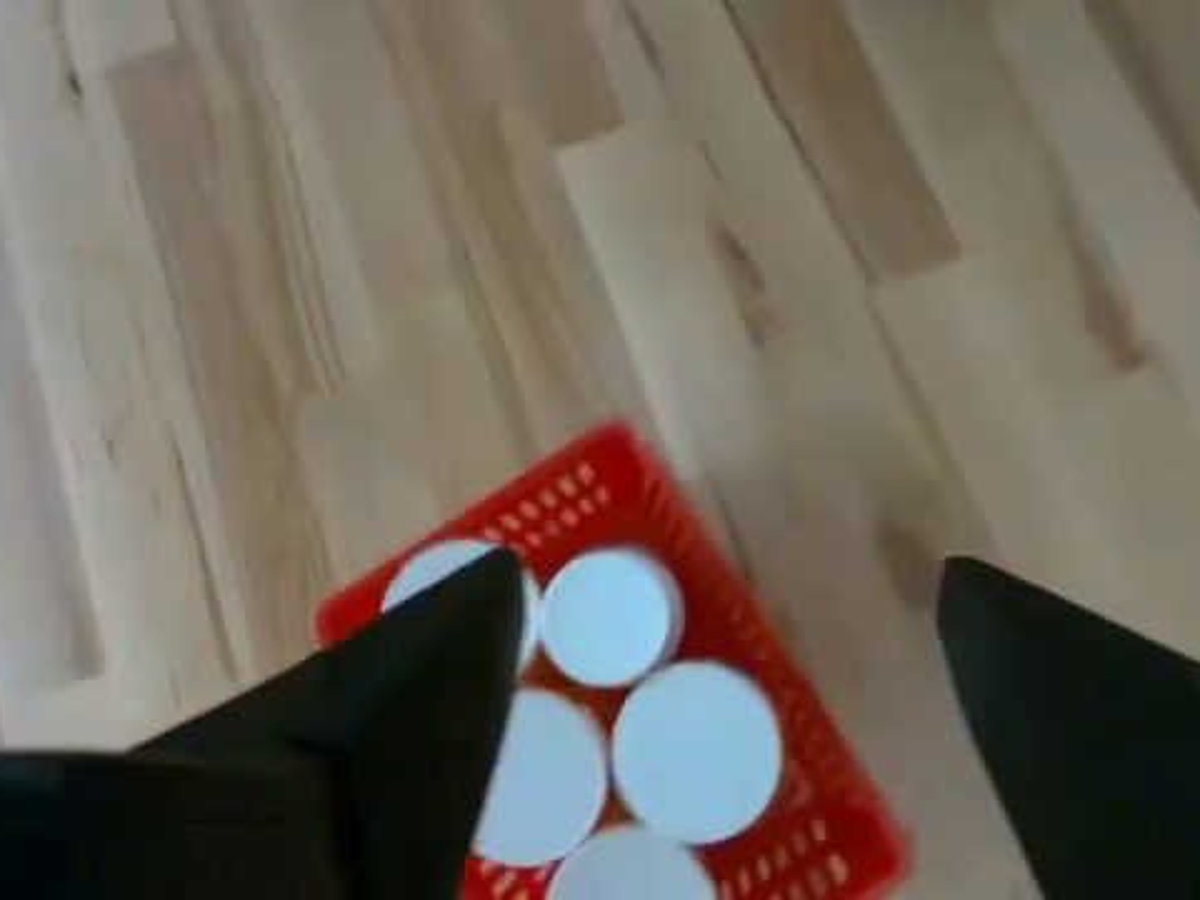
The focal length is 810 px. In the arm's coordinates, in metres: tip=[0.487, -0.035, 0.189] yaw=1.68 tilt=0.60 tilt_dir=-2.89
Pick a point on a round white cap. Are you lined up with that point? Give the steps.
Round white cap: pixel (696, 738)
Spot straight below the gripper: (751, 632)
Error right in the image ≈ -0.015 m
Error up in the image ≈ -0.028 m
Image right, in the arm's axes = (cos(yaw), sin(yaw)) = (cos(1.68), sin(1.68)) = (-0.109, 0.994)
Image up, in the arm's axes = (-sin(yaw), cos(yaw)) = (-0.994, -0.109)
Move = error right * image right + error up * image up = -0.015 * (-0.109, 0.994) + (-0.028) * (-0.994, -0.109) = (0.029, -0.012) m
New position = tip + move = (0.487, -0.035) + (0.029, -0.012) = (0.516, -0.047) m
Length of the move = sqrt(0.029^2 + (-0.012)^2) = 0.031 m
Lined up (within 0.02 m)? 0.031 >= 0.02, so no
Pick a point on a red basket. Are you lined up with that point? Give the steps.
Red basket: pixel (596, 498)
Spot straight below the gripper: (751, 632)
Error right in the image ≈ -0.047 m
Error up in the image ≈ 0.041 m
Image right, in the arm's axes = (cos(yaw), sin(yaw)) = (cos(1.68), sin(1.68)) = (-0.109, 0.994)
Image up, in the arm's axes = (-sin(yaw), cos(yaw)) = (-0.994, -0.109)
Move = error right * image right + error up * image up = -0.047 * (-0.109, 0.994) + 0.041 * (-0.994, -0.109) = (-0.036, -0.051) m
New position = tip + move = (0.487, -0.035) + (-0.036, -0.051) = (0.451, -0.086) m
Length of the move = sqrt((-0.036)^2 + (-0.051)^2) = 0.062 m
Lined up (within 0.02 m)? 0.062 >= 0.02, so no
